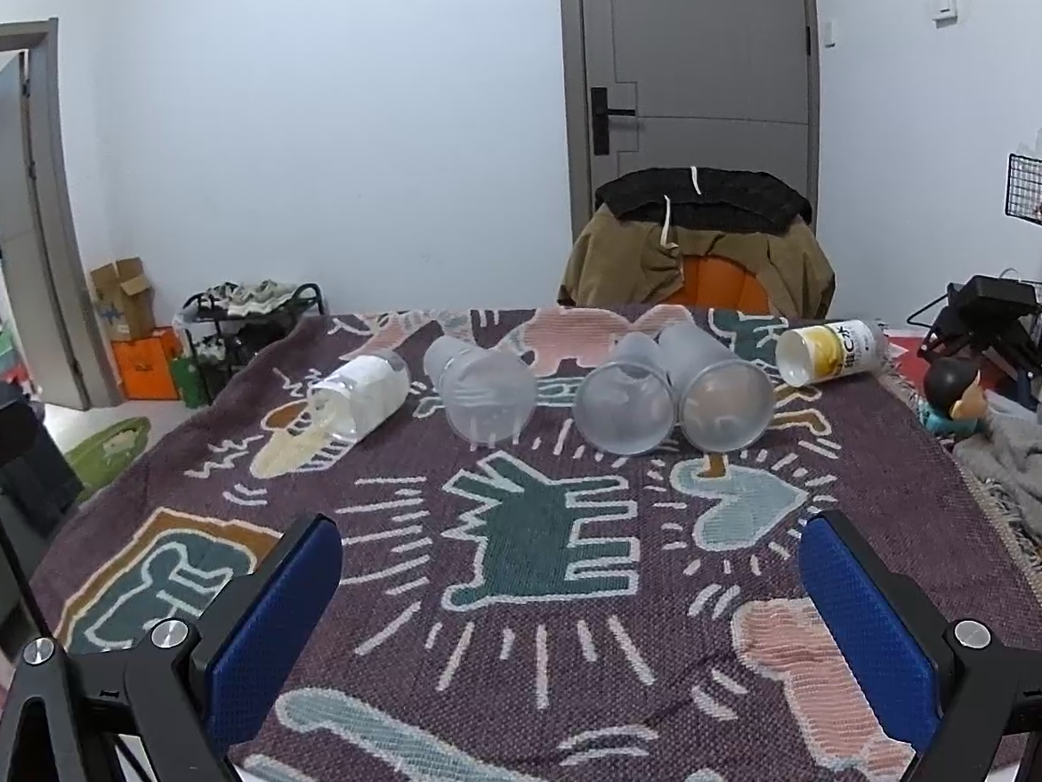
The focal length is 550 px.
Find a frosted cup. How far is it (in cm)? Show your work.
Position in the image: (721, 391)
Opposite edges: (674, 395), (764, 370)
Size in the image = √((764 − 674)² + (395 − 370)²) = 93 px
Real size ≈ 7.9 cm
Distance from the camera = focal length × real size ÷ size in the image = 550 × 7.9 ÷ 93 = 46.7 cm
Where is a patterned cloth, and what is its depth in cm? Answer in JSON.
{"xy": [558, 636], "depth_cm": 30.0}
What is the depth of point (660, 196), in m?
1.21
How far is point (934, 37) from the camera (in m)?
0.87
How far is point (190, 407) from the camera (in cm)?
209.5
